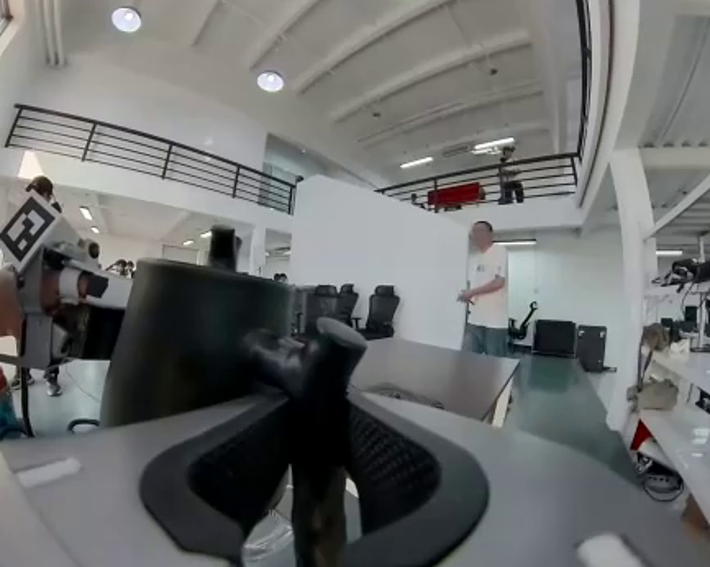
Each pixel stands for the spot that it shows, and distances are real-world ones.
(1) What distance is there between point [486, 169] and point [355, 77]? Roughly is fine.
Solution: 379 cm.
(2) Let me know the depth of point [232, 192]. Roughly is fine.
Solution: 452 cm.
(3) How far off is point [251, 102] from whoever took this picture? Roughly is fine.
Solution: 464 cm.
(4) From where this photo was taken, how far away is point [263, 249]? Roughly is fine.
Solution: 486 cm.
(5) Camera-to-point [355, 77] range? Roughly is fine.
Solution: 494 cm.
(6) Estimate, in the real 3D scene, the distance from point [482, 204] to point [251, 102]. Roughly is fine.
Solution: 559 cm.
